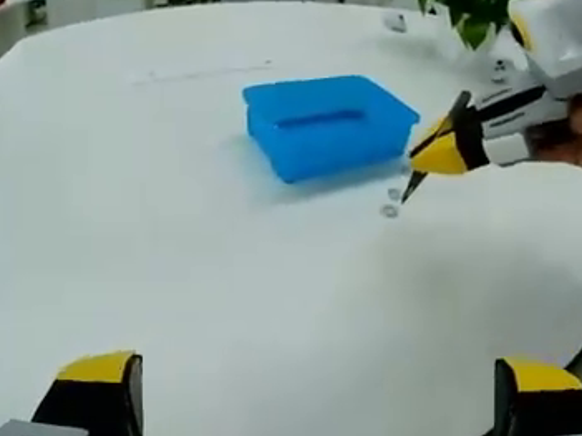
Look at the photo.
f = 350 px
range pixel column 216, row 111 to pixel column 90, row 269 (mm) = 261
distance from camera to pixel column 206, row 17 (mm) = 780
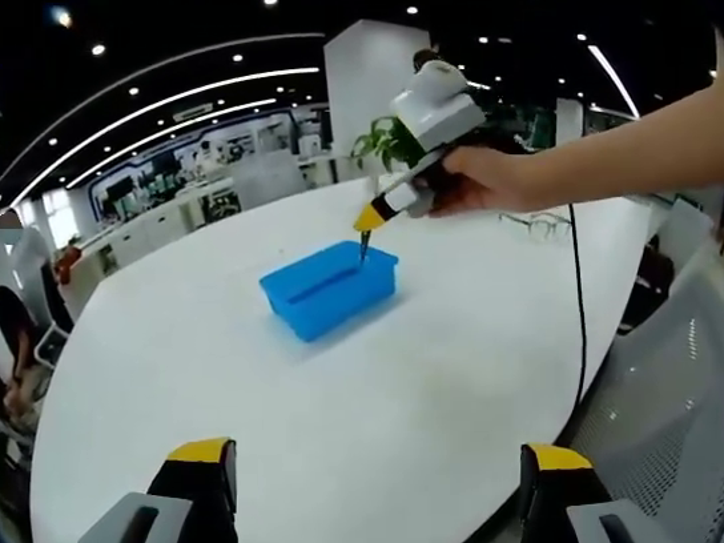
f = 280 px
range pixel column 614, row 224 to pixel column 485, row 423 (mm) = 844
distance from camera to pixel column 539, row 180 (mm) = 189
